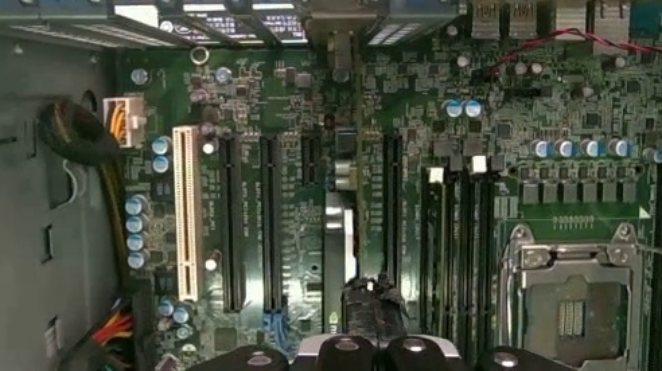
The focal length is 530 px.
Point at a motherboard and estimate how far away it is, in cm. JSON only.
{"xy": [487, 184], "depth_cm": 26.9}
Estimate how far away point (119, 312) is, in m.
0.244
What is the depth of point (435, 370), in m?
0.098
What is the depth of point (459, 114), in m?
0.264
